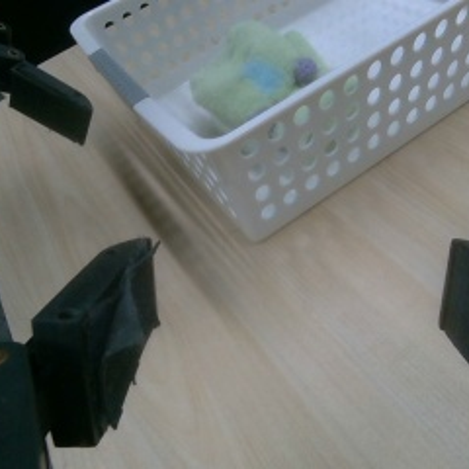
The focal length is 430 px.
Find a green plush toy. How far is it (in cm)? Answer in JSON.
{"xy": [270, 63], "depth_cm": 26.0}
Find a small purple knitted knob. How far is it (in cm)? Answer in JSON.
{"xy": [303, 65], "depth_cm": 26.0}
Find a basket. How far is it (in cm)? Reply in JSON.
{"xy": [417, 53], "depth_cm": 21.2}
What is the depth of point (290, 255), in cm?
23.7
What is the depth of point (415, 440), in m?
0.168
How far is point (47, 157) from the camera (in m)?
0.352
